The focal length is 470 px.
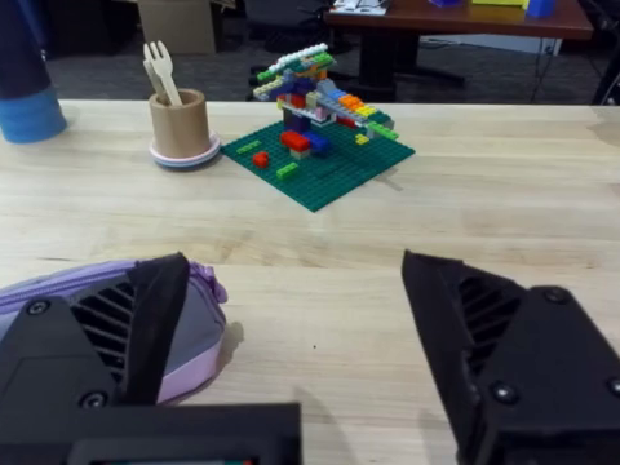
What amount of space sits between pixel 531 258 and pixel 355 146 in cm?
22.4

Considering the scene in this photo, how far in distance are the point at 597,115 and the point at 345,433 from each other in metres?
0.541

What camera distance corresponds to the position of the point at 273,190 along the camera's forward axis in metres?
0.485

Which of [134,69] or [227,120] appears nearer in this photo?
[227,120]

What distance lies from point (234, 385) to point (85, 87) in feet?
9.271

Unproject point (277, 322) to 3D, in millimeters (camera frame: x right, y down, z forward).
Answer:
(-25, 68, 358)

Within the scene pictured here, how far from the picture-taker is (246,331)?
0.352 meters

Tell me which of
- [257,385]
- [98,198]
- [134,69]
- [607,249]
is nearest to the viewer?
[257,385]

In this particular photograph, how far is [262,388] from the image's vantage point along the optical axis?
12.47 inches

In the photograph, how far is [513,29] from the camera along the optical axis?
1242mm

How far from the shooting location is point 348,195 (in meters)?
0.480

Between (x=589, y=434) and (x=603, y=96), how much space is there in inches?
69.42

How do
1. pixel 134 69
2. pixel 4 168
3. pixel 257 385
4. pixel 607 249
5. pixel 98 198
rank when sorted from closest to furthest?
pixel 257 385
pixel 607 249
pixel 98 198
pixel 4 168
pixel 134 69

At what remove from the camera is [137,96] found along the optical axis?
2.577m

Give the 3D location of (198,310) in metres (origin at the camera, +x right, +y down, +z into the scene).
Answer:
(-0.069, 0.048, 0.290)

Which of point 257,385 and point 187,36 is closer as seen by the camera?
point 257,385

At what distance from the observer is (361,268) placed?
15.81 inches

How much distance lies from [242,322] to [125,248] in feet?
0.456

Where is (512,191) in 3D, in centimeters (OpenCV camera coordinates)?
(20.4, -4.1, 48.5)

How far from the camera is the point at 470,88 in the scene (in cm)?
246.9

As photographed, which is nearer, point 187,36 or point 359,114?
point 359,114

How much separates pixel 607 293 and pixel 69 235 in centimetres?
46.4

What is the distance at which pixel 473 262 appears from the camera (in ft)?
1.338
